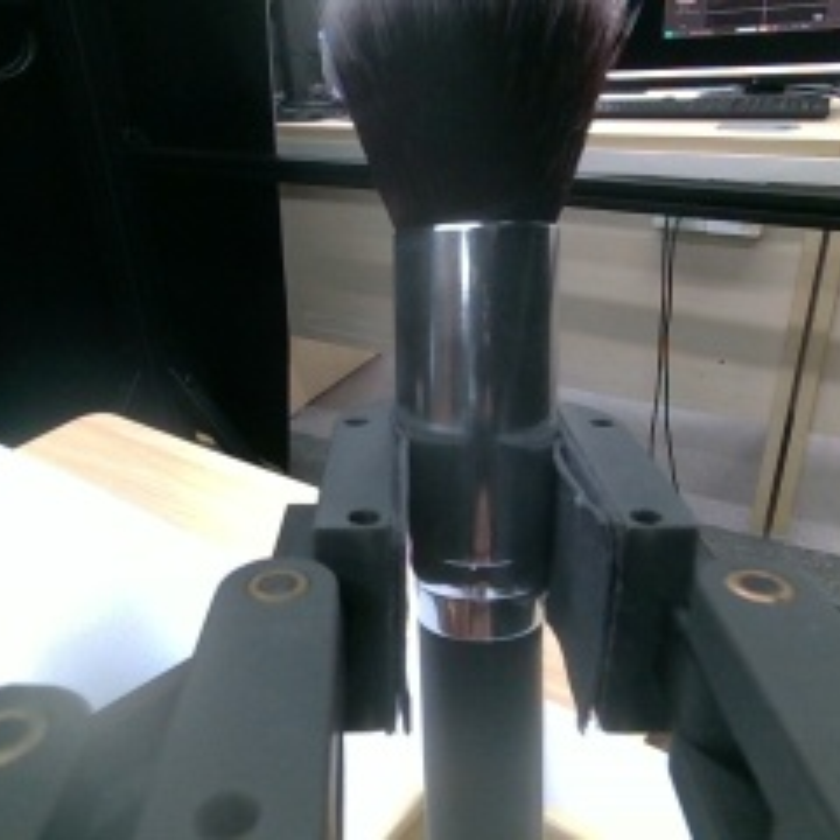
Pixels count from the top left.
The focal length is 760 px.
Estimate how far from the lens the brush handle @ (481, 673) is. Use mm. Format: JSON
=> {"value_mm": 99}
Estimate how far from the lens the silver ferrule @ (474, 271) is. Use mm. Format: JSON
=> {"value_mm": 89}
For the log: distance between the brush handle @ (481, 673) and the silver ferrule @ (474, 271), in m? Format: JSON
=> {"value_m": 0.052}
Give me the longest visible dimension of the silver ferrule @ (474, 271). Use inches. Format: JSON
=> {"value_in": 2.0}
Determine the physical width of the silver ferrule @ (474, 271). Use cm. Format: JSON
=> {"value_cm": 1.9}
